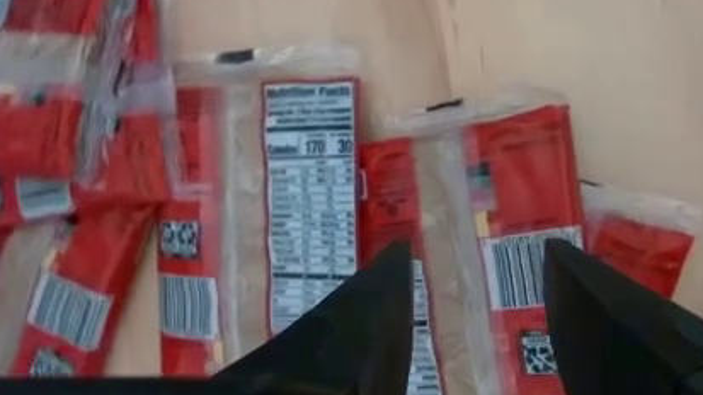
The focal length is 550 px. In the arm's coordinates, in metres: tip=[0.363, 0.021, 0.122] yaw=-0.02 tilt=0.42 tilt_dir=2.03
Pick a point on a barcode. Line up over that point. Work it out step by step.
Barcode: at (520, 271)
Where the gripper would land: (512, 218)
Error right in the picture: about 0.002 m
Error up in the picture: about -0.020 m
Picture right, in the arm's axes = (cos(yaw), sin(yaw)) = (cos(-0.02), sin(-0.02)) = (1.000, -0.020)
Picture up, in the arm's axes = (-sin(yaw), cos(yaw)) = (0.020, 1.000)
Move = error right * picture right + error up * picture up = 0.002 * (1.000, -0.020) + (-0.020) * (0.020, 1.000) = (0.002, -0.020) m
Goal = tip + move = (0.363, 0.021) + (0.002, -0.020) = (0.365, 0.001) m
Length of the move = sqrt(0.002^2 + (-0.020)^2) = 0.02010 m
Lined up to begin with (within 0.02 m)? 0.02010 >= 0.02, so no
